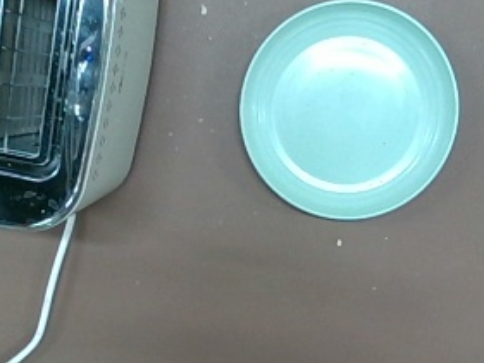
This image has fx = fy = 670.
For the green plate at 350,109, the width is twenty centimetres.
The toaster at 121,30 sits forty-eight centimetres from the camera.
